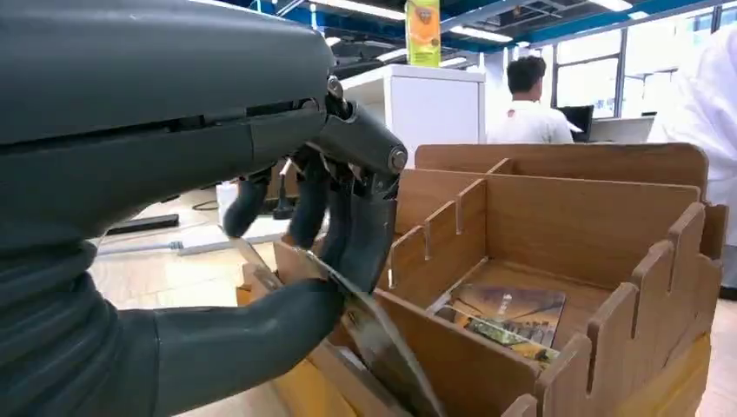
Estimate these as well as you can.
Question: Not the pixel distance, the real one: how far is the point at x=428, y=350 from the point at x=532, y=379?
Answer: 1.6 in

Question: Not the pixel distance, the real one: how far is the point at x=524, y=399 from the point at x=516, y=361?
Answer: 0.5 in

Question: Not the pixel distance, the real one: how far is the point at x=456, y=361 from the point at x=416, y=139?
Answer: 18.9 in

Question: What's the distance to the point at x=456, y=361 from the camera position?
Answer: 4.9 in

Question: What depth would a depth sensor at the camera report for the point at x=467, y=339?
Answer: 4.7 in

